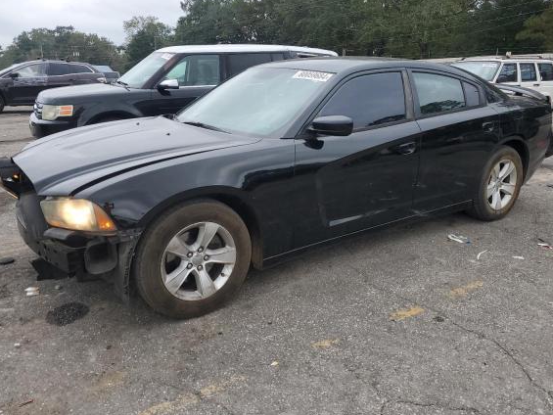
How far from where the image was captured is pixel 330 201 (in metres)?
3.48

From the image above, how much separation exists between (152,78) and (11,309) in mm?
4650

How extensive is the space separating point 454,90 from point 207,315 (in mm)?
2983

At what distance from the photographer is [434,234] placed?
4.54 metres

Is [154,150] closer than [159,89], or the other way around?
[154,150]

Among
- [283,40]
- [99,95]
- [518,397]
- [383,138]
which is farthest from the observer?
[283,40]

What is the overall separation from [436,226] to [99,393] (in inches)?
135

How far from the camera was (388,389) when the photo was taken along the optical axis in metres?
2.45

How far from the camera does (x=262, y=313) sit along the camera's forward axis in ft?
10.3

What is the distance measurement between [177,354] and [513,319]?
6.78 ft

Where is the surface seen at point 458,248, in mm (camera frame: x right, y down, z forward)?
(1568, 349, 4230)

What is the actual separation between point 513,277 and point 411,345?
1360mm

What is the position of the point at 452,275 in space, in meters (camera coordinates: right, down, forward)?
(1.33, 0.51, 3.70)

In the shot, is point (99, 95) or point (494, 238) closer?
point (494, 238)

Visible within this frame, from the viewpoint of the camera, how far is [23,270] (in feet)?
12.2

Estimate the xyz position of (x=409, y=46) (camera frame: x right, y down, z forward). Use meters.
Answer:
(14.16, -17.13, 51.91)

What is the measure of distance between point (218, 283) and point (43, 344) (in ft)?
3.43

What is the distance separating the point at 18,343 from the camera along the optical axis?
280 cm

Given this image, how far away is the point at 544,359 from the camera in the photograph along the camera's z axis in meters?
2.70

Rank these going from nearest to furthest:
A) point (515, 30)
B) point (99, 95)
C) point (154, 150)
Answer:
point (154, 150)
point (99, 95)
point (515, 30)

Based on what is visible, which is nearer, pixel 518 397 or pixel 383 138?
pixel 518 397

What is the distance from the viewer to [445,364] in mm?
2640

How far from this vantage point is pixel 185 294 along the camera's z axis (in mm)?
3015
